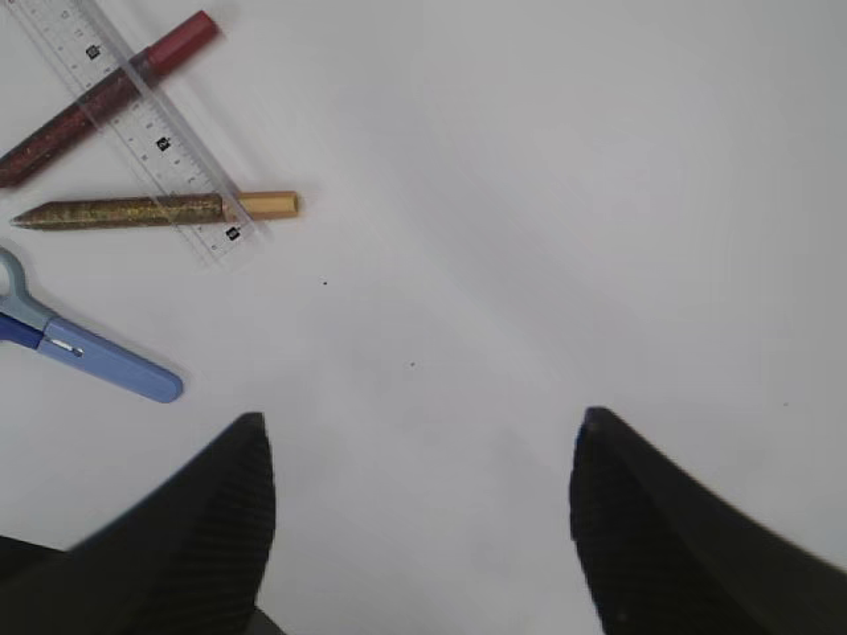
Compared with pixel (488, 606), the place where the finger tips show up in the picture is higher.
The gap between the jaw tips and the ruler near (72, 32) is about 28.2 cm.
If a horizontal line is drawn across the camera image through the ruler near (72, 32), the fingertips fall below it.
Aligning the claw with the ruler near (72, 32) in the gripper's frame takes 15.5 cm to the left and 5.8 cm up.
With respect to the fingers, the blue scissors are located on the left.
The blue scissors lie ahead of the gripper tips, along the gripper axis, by 18.4 cm.
